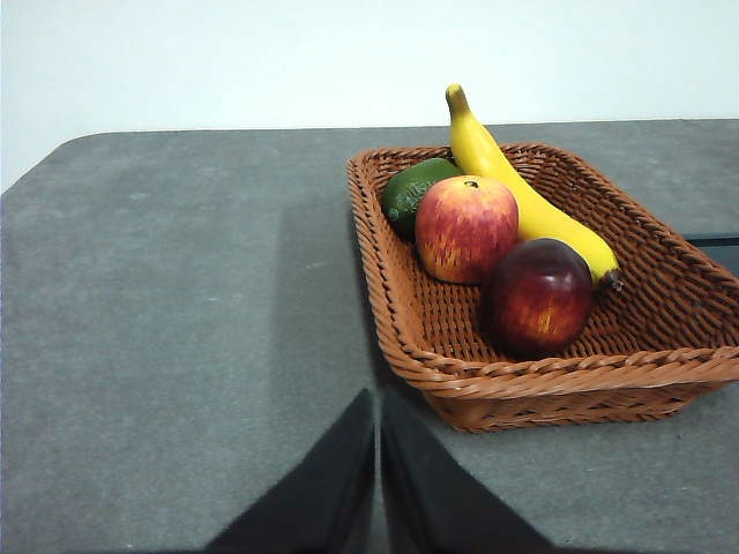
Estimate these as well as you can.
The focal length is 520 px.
### How far are the surface at x=135, y=276 and the surface at x=187, y=227 from each other?
1. 2.0 in
2. 3.2 in
2. 3.2 in

### How far does the camera sit from the surface at x=135, y=276?
1. 9.7 in
2. 24.4 in
3. 15.4 in
4. 38.7 in
3. 15.4 in

### Depth of the surface at x=527, y=215 from the viewer?
1. 14.8 in
2. 5.1 in
3. 8.7 in
1. 14.8 in

### What depth would a depth sensor at the camera report for the surface at x=636, y=392?
1. 9.9 in
2. 48.8 in
3. 28.6 in
4. 16.8 in
1. 9.9 in

### Relative to the surface at x=187, y=227, how far back does the surface at x=542, y=134 sit?
1. 9.9 in
2. 18.1 in
3. 33.2 in
1. 9.9 in

